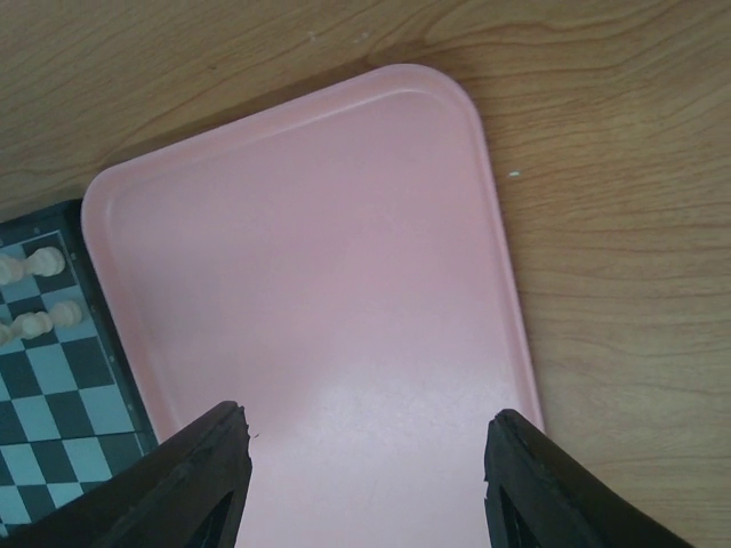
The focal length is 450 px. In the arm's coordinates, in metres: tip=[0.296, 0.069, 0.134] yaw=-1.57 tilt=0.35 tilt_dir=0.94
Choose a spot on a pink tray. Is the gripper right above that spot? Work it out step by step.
Pink tray: pixel (303, 263)
Spot straight below the gripper: (446, 285)
Error right in the image: about -0.072 m
Error up in the image: about 0.006 m
Image right, in the arm's axes = (cos(yaw), sin(yaw)) = (cos(-1.57), sin(-1.57)) = (0.001, -1.000)
Image up, in the arm's axes = (-sin(yaw), cos(yaw)) = (1.000, 0.001)
Move = error right * image right + error up * image up = -0.072 * (0.001, -1.000) + 0.006 * (1.000, 0.001) = (0.006, 0.072) m
Goal = tip + move = (0.296, 0.069) + (0.006, 0.072) = (0.302, 0.141) m
Distance to move = sqrt(0.006^2 + 0.072^2) = 0.072 m
Lined up (within 0.02 m)? 0.072 >= 0.02, so no
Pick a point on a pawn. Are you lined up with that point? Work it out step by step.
Pawn: pixel (47, 263)
Spot straight below the gripper: (446, 285)
Error right in the image: about -0.221 m
Error up in the image: about 0.000 m
Image right, in the arm's axes = (cos(yaw), sin(yaw)) = (cos(-1.57), sin(-1.57)) = (0.001, -1.000)
Image up, in the arm's axes = (-sin(yaw), cos(yaw)) = (1.000, 0.001)
Move = error right * image right + error up * image up = -0.221 * (0.001, -1.000) + 0.000 * (1.000, 0.001) = (0.000, 0.221) m
Goal = tip + move = (0.296, 0.069) + (0.000, 0.221) = (0.296, 0.290) m
Distance to move = sqrt(0.000^2 + 0.221^2) = 0.221 m
Lined up (within 0.02 m)? 0.221 >= 0.02, so no
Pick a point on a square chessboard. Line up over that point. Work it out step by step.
Square chessboard: pixel (74, 422)
Spot straight below the gripper: (446, 285)
Error right in the image: about -0.230 m
Error up in the image: about -0.108 m
Image right, in the arm's axes = (cos(yaw), sin(yaw)) = (cos(-1.57), sin(-1.57)) = (0.001, -1.000)
Image up, in the arm's axes = (-sin(yaw), cos(yaw)) = (1.000, 0.001)
Move = error right * image right + error up * image up = -0.230 * (0.001, -1.000) + (-0.108) * (1.000, 0.001) = (-0.108, 0.230) m
Goal = tip + move = (0.296, 0.069) + (-0.108, 0.230) = (0.188, 0.299) m
Distance to move = sqrt((-0.108)^2 + 0.230^2) = 0.254 m
Lined up to begin with (within 0.02 m)? 0.254 >= 0.02, so no
